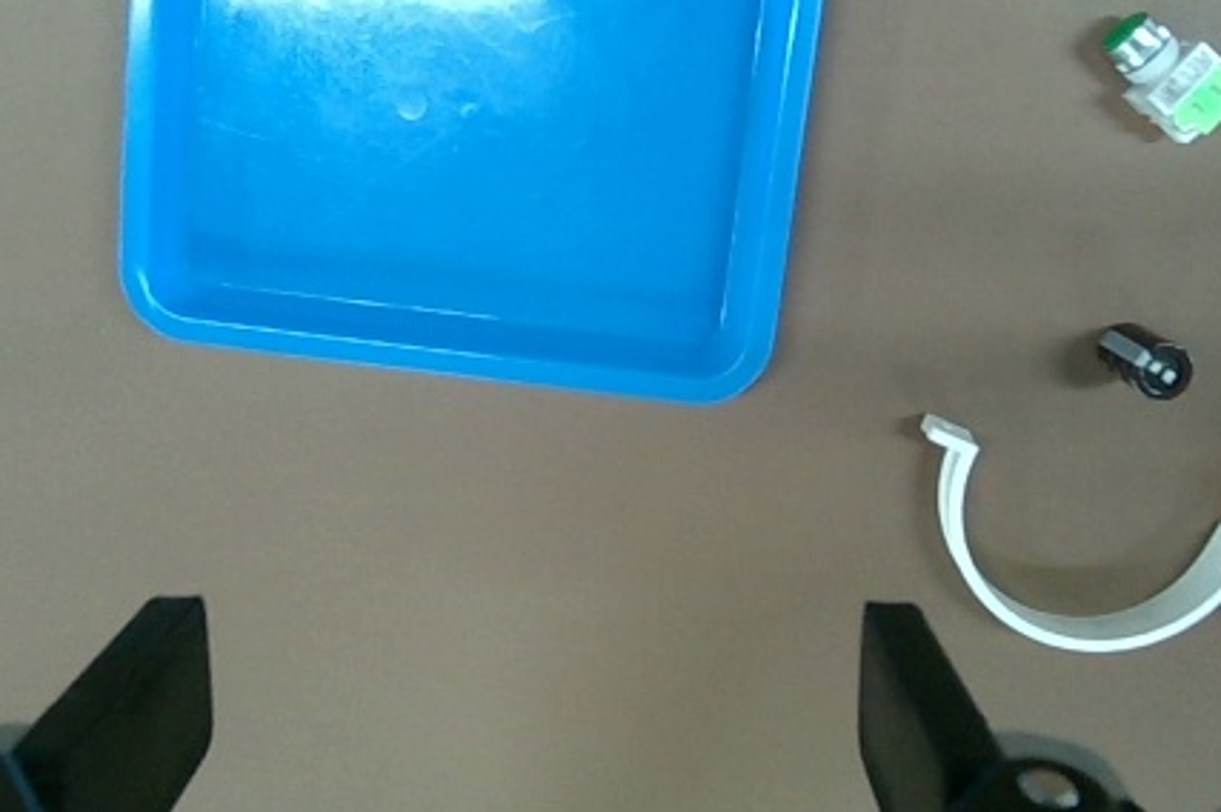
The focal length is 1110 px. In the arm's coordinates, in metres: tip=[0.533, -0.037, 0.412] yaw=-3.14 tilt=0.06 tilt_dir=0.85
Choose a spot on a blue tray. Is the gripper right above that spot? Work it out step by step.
Blue tray: pixel (470, 90)
Spot straight below the gripper: (615, 261)
Error right in the image ~ -0.072 m
Error up in the image ~ 0.089 m
Image right, in the arm's axes = (cos(yaw), sin(yaw)) = (cos(-3.14), sin(-3.14)) = (-1.000, -0.002)
Image up, in the arm's axes = (-sin(yaw), cos(yaw)) = (0.002, -1.000)
Move = error right * image right + error up * image up = -0.072 * (-1.000, -0.002) + 0.089 * (0.002, -1.000) = (0.072, -0.089) m
New position = tip + move = (0.533, -0.037) + (0.072, -0.089) = (0.605, -0.126) m
Distance to move = sqrt(0.072**2 + (-0.089)**2) = 0.114 m
Lined up (within 0.02 m)? 0.114 >= 0.02, so no
